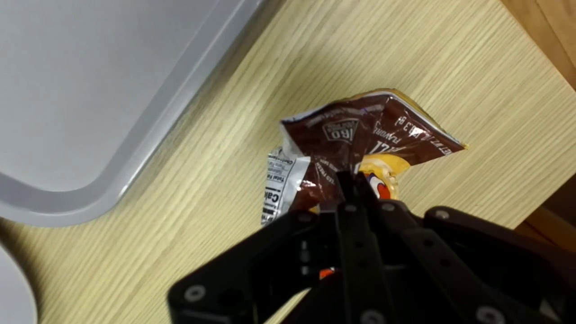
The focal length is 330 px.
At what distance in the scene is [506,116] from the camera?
269 mm

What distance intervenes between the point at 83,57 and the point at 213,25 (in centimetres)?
8.2

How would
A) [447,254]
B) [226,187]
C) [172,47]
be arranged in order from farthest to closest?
[226,187] > [172,47] > [447,254]

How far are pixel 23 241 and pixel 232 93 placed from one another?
19.5cm

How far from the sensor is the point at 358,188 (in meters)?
0.14

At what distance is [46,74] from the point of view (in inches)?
7.89

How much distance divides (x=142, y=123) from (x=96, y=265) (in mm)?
136

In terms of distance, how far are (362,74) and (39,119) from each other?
0.711ft

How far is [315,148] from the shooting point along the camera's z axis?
161mm

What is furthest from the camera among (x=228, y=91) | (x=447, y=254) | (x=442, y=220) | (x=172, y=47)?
(x=228, y=91)

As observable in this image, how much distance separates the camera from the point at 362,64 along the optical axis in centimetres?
23.2

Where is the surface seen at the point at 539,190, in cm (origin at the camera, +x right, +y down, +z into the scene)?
(23.3, 3.0, 30.8)

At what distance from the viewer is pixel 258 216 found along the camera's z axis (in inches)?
10.70

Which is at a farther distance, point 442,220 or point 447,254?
point 442,220

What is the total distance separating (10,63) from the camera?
0.639ft

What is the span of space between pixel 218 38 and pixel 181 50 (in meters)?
0.03

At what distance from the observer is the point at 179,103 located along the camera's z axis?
204 mm

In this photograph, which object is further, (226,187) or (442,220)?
(226,187)

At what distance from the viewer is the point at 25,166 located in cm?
22.2

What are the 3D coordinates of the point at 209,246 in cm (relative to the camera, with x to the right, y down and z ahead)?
(-6.8, 7.4, 27.6)

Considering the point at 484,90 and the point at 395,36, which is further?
the point at 484,90

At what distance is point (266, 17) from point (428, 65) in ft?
0.40

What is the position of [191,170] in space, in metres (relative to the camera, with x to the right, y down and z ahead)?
(-0.075, 0.009, 0.245)
